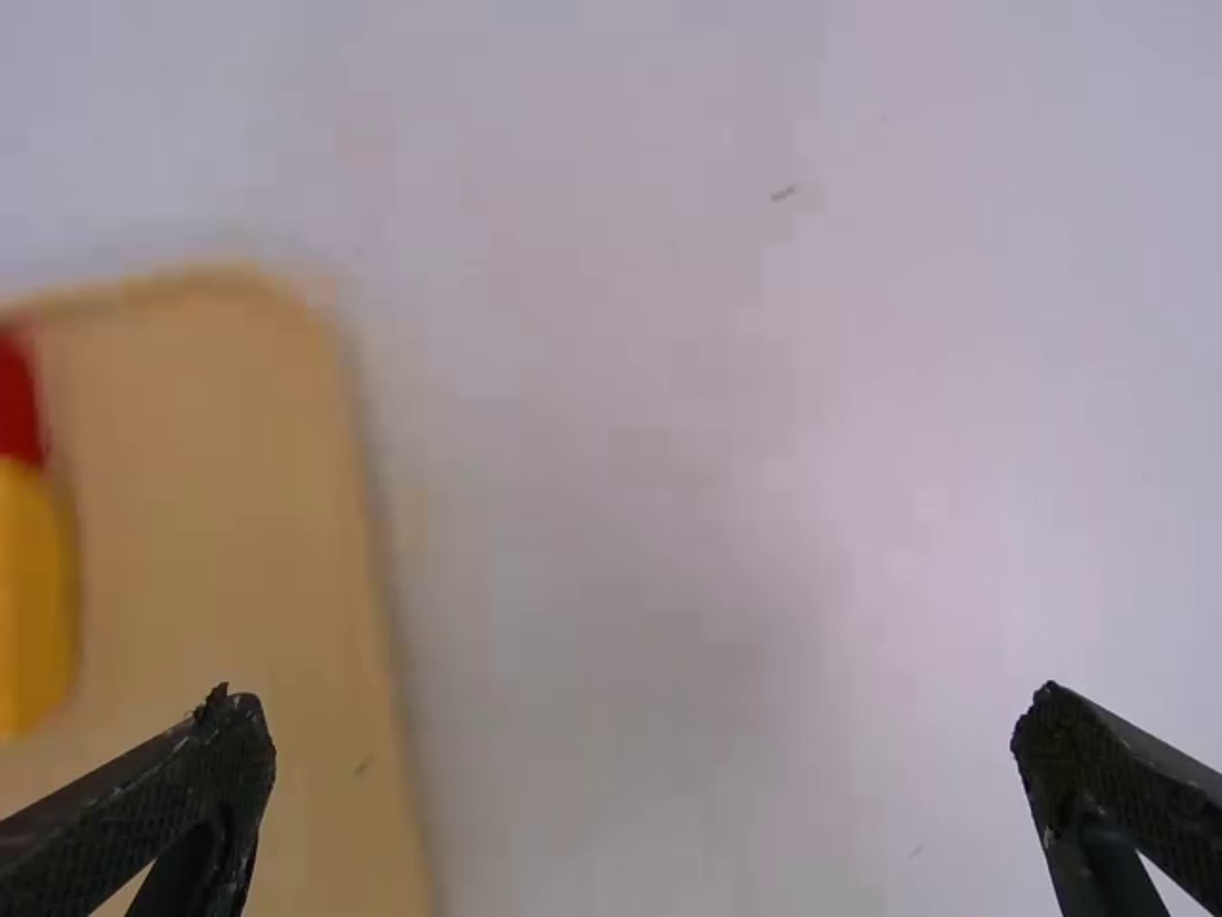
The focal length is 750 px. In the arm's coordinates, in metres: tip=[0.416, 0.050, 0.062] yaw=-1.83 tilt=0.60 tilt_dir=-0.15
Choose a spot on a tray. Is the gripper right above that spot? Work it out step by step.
Tray: pixel (239, 575)
Where the gripper would land: (659, 655)
Error right in the image ≈ -0.106 m
Error up in the image ≈ 0.020 m
Image right, in the arm's axes = (cos(yaw), sin(yaw)) = (cos(-1.83), sin(-1.83)) = (-0.256, -0.967)
Image up, in the arm's axes = (-sin(yaw), cos(yaw)) = (0.967, -0.256)
Move = error right × image right + error up × image up = -0.106 × (-0.256, -0.967) + 0.020 × (0.967, -0.256) = (0.046, 0.097) m
Goal = tip + move = (0.416, 0.050) + (0.046, 0.097) = (0.462, 0.147) m
Distance to move = √(0.046² + 0.097²) = 0.107 m
Lined up (within 0.02 m)? 0.107 ≥ 0.02, so no
